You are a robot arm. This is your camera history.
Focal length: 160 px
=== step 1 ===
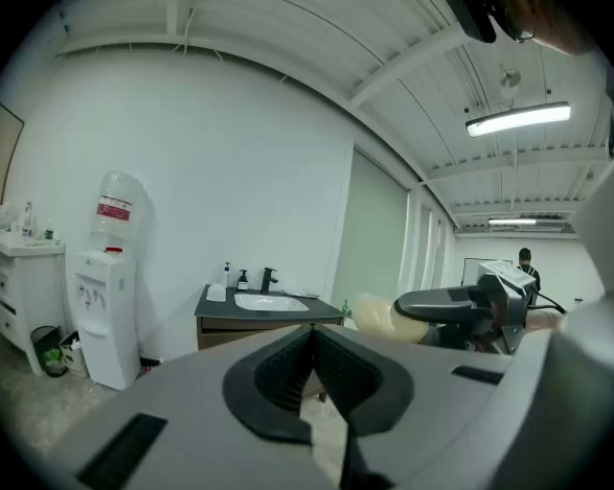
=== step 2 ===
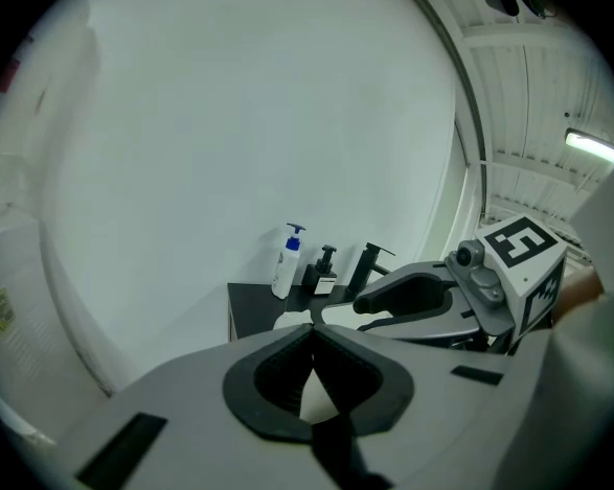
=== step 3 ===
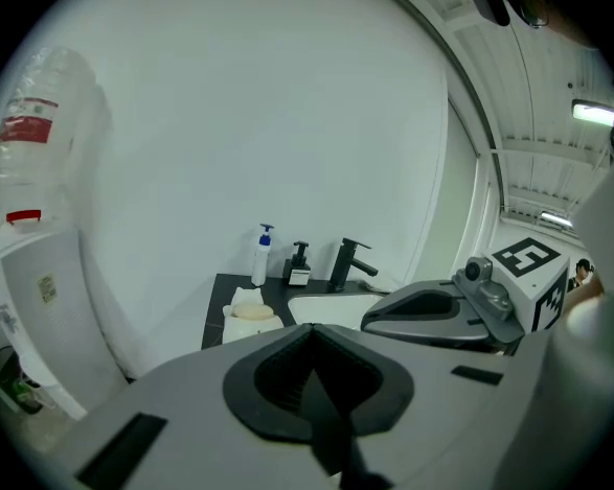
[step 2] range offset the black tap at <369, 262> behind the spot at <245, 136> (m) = 0.2
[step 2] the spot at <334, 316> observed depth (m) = 0.4
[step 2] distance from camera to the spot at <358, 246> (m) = 0.5
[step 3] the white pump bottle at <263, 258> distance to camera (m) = 0.4
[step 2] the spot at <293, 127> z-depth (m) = 0.3
